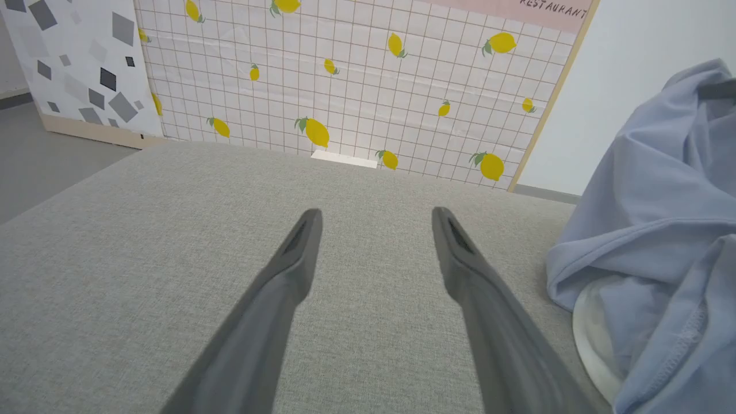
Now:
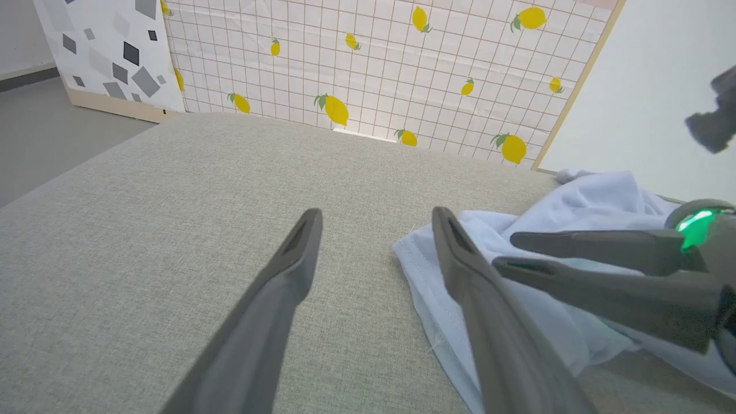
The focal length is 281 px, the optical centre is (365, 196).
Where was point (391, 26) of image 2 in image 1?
[368, 51]
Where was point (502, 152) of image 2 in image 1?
[481, 170]
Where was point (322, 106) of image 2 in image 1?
[302, 128]
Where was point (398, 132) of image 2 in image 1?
[378, 153]
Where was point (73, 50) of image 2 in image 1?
[48, 76]
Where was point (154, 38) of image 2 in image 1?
[131, 64]
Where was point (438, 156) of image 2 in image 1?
[413, 181]
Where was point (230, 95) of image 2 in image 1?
[209, 119]
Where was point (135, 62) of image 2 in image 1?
[112, 87]
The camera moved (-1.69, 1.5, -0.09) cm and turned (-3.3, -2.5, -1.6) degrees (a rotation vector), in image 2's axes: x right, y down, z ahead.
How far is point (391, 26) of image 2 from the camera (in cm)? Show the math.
Match in image 1: (368, 51)
Lens distortion: small
Corrected for the turn = (368, 51) rotated by (3.3, 2.5, 1.6) degrees = (385, 30)
Parallax in x = 385 - 391 = -6 px, too small to triangulate
Depth ~ 76.2 cm
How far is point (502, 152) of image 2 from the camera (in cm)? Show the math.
Match in image 1: (481, 170)
Lens distortion: small
Corrected for the turn = (481, 170) rotated by (3.3, 2.5, 1.6) degrees = (497, 156)
Parallax in x = 497 - 502 = -5 px, too small to triangulate
Depth ~ 90.4 cm
